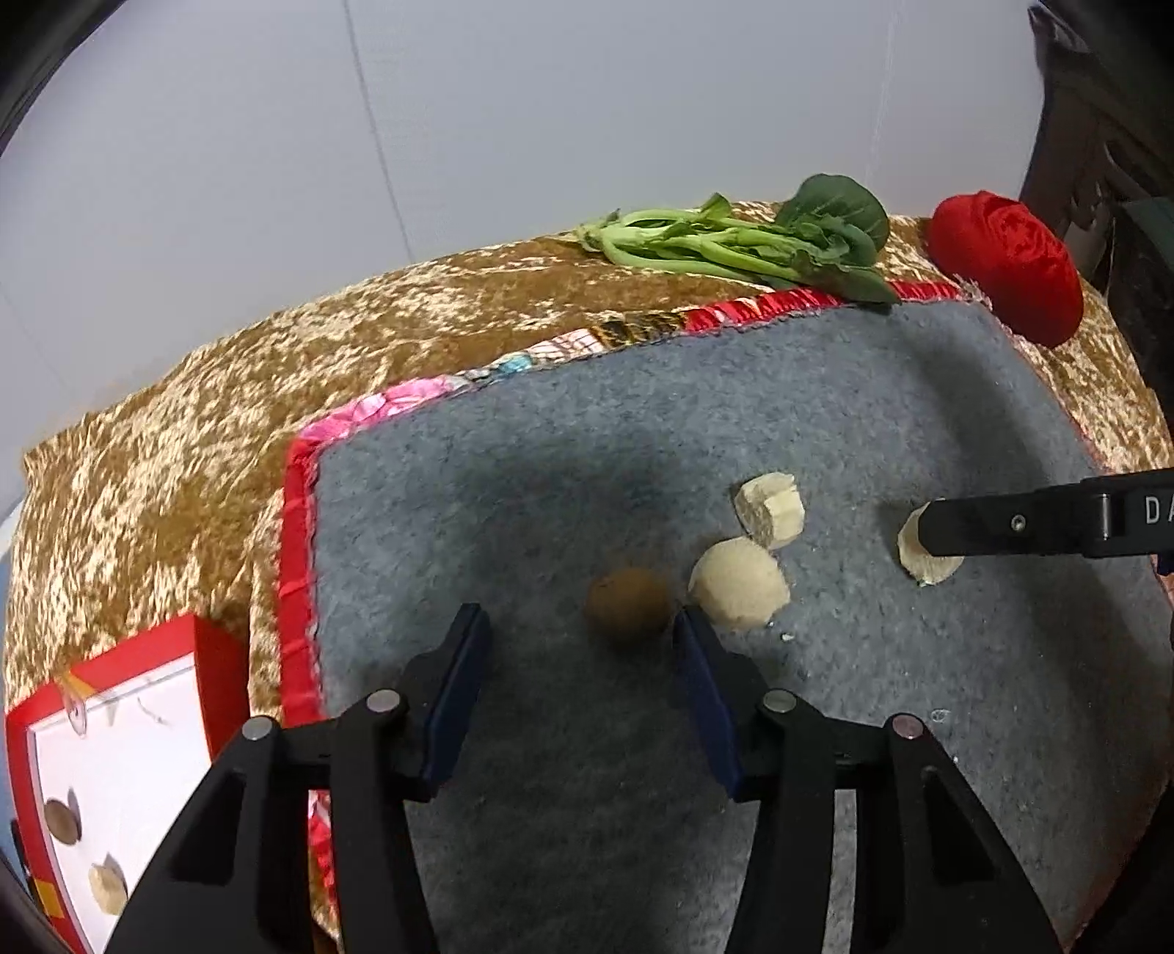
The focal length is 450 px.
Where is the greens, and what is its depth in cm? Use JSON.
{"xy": [748, 237], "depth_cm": 20.1}
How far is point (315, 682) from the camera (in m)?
0.110
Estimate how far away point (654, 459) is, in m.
0.153
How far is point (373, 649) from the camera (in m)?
0.118
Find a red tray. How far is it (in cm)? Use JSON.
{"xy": [221, 662], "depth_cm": 10.5}
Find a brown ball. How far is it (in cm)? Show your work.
Pixel: (629, 604)
Endpoints: (588, 621), (669, 588)
Size in pixels = sqrt((669 - 588)**2 + (621 - 588)**2) = 87 px
Physical size ~ 2.3 cm
Depth = focal length * physical size / size in pixels = 450 * 2.3 / 87 = 11.9 cm
